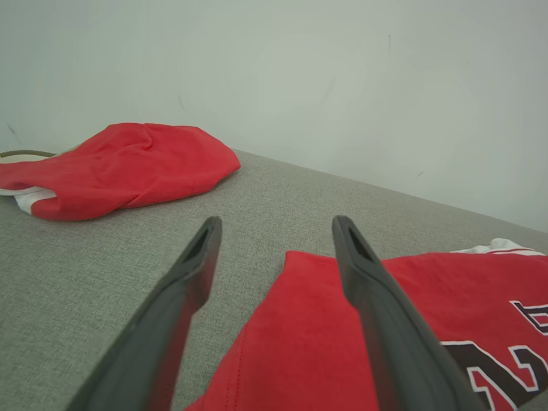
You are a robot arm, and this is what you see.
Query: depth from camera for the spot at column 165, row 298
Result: 2.9 inches.
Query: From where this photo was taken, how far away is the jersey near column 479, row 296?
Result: 8.4 inches.
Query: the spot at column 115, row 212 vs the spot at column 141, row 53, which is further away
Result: The spot at column 141, row 53.
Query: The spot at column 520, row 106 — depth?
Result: 21.2 inches.
